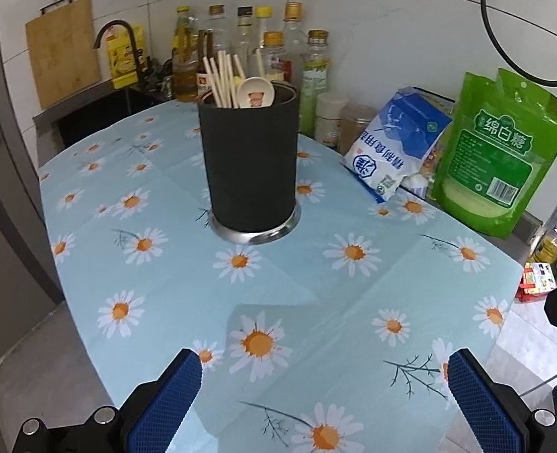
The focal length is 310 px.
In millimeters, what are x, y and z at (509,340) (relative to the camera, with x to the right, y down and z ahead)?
(1079, 517, 1071)

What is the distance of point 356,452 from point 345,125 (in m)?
0.45

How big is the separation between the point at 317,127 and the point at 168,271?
13.68 inches

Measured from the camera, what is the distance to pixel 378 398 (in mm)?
224

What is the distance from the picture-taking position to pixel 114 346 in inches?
10.50

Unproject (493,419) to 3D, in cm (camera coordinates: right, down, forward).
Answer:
(6.0, 5.4, 5.8)

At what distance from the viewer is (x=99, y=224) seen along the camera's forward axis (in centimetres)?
40.6

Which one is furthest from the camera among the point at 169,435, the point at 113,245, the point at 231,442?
the point at 113,245

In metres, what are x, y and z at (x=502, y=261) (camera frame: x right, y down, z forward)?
(0.300, 0.039, 0.333)

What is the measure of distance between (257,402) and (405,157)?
0.38m

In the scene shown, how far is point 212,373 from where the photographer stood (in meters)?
0.25

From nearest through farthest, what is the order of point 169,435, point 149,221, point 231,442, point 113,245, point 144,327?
point 169,435 < point 231,442 < point 144,327 < point 113,245 < point 149,221

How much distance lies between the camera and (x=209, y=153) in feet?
1.02

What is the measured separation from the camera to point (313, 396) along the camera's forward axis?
9.05 inches

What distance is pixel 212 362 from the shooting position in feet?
0.84

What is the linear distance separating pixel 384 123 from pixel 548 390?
4.780ft

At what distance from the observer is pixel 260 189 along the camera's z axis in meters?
0.33

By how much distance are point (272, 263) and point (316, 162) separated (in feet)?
0.73

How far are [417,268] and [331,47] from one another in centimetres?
41.8

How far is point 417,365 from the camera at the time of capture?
243 mm

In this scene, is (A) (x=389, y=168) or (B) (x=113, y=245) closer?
(B) (x=113, y=245)

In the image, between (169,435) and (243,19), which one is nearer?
(169,435)

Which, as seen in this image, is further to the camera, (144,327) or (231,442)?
(144,327)
